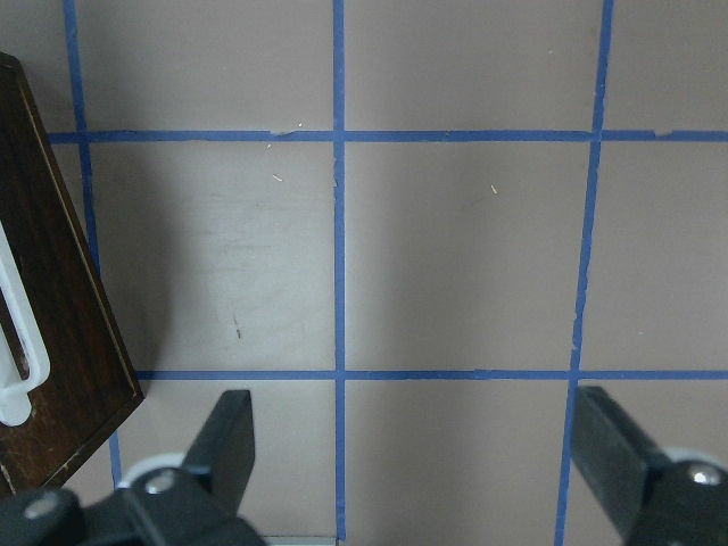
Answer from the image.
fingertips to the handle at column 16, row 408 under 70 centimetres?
yes
